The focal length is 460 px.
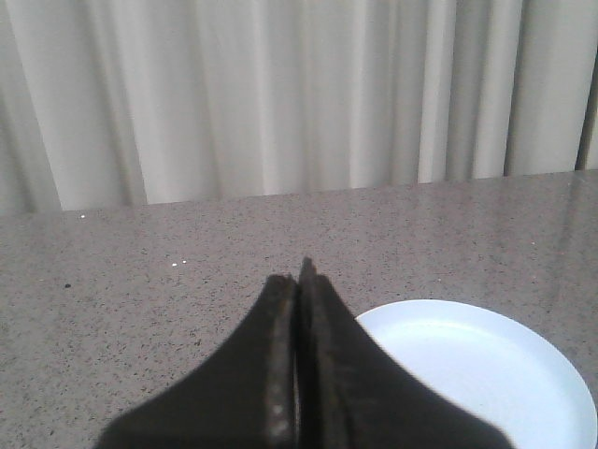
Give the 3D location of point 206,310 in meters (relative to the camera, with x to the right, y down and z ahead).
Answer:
(-0.094, 0.106, 0.459)

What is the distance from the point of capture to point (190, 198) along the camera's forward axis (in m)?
0.716

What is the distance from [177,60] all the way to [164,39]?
0.030m

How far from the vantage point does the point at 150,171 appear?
0.693 meters

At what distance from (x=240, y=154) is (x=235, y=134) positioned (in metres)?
0.032

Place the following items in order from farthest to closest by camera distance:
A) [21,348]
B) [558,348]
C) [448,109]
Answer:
[448,109] → [21,348] → [558,348]

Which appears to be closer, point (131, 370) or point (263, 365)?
point (263, 365)

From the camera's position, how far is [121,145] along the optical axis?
0.695m

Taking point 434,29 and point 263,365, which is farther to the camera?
point 434,29

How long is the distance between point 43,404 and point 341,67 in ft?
1.715

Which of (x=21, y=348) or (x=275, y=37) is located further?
(x=275, y=37)

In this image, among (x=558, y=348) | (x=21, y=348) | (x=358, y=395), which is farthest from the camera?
(x=21, y=348)

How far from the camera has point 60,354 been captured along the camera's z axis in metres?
0.415

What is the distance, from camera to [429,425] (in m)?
0.058

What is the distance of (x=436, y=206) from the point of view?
2.091 feet

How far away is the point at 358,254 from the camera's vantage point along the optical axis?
53.4cm

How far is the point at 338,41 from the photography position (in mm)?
637

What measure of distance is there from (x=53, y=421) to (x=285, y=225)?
34.3 cm

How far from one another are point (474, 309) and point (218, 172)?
1.466 feet

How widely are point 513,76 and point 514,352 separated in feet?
1.429

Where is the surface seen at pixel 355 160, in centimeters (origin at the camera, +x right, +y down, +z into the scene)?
(8.5, -6.6, 69.9)

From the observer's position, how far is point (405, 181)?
0.730m

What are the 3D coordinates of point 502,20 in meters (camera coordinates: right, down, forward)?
(0.274, -0.248, 0.625)
